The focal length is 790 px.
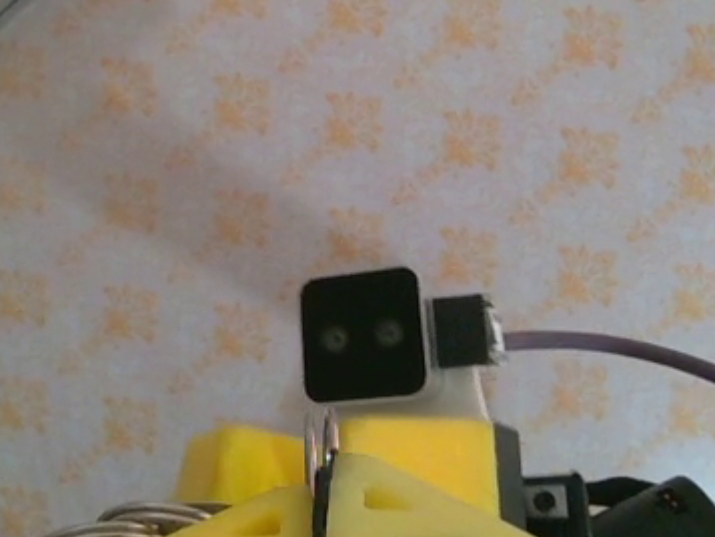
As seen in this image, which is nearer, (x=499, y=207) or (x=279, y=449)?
(x=279, y=449)

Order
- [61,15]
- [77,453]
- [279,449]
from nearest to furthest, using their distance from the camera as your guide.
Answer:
1. [279,449]
2. [61,15]
3. [77,453]

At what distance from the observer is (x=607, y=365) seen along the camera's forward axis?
0.657 m

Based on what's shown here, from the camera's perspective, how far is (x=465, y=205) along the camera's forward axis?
640mm

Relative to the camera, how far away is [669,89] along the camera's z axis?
0.624 meters

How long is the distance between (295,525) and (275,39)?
0.587m

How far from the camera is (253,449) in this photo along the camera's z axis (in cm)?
17.1

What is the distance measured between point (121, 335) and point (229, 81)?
9.06 inches

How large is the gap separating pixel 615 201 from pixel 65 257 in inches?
17.82

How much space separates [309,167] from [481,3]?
189mm

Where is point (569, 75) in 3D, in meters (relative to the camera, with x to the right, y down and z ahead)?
(0.168, -0.154, 0.625)

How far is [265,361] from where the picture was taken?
0.657 m

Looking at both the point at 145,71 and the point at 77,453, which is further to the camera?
the point at 77,453

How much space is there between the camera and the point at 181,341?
0.656 m

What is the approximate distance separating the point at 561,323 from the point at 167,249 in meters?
0.328

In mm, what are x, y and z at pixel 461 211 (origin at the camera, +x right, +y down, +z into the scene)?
(83, -47, 641)

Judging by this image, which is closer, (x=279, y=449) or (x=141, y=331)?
(x=279, y=449)

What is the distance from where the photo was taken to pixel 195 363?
0.658 metres

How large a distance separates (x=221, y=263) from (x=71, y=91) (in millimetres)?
189

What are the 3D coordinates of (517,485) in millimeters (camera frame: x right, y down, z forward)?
(34, 46, 173)

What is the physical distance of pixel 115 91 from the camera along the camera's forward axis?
62.8 cm

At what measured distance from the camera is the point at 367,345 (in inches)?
9.92

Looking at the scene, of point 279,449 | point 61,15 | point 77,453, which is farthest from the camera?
point 77,453
